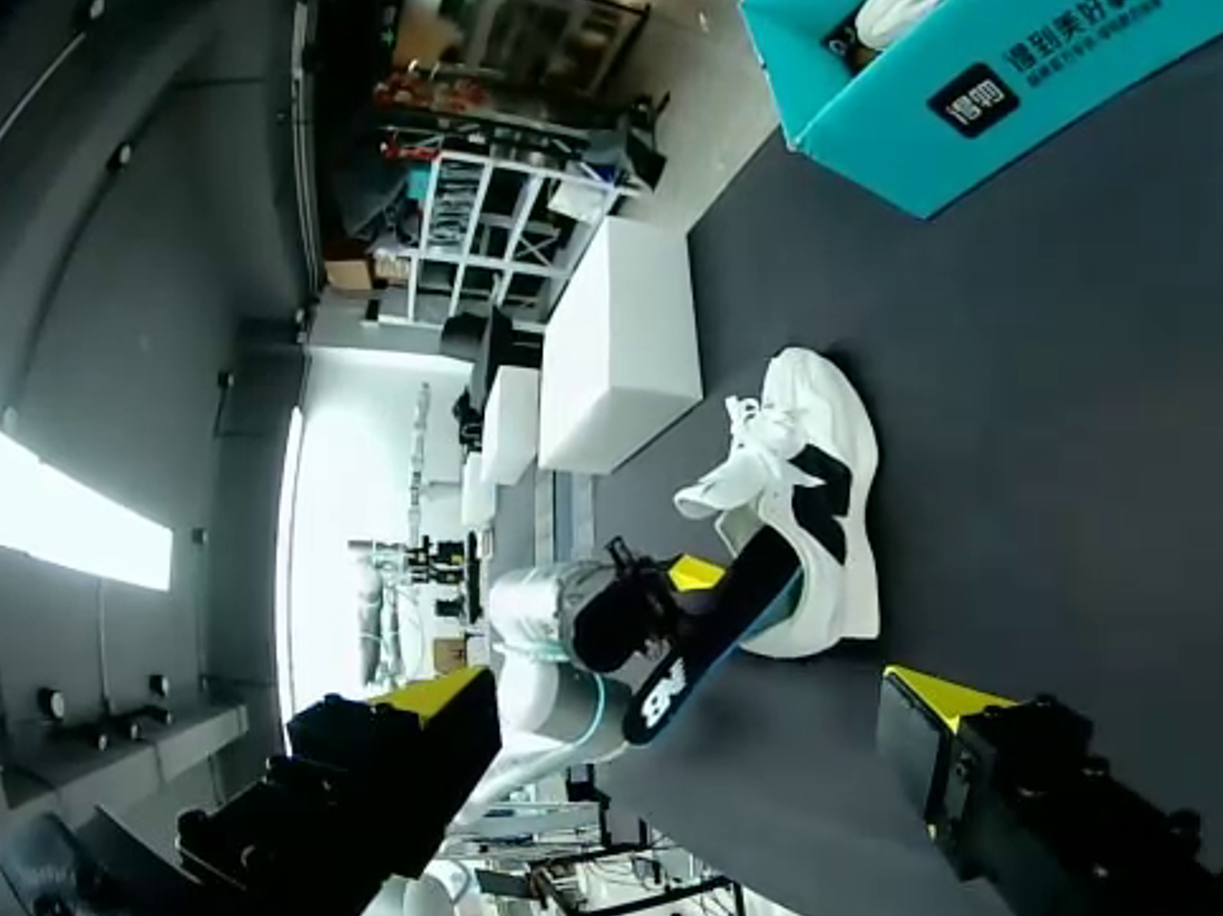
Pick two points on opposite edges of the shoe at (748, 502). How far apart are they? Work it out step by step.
True size ≈ 16.6 cm
Opposite edges: (676, 504), (866, 501)
Size in pixels = √((866 - 676)² + (504 - 501)²) = 190 px
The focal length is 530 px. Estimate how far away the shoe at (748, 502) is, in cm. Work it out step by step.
Distance from the camera = focal length × true size / size in pixels = 530 × 16.6 / 190 = 46.3 cm
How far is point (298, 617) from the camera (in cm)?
360.2
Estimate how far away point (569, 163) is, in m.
3.028
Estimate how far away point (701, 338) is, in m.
0.746
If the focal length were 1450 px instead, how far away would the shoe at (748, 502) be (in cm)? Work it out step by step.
Distance from the camera = focal length × true size / size in pixels = 1450 × 16.6 / 190 = 126.7 cm
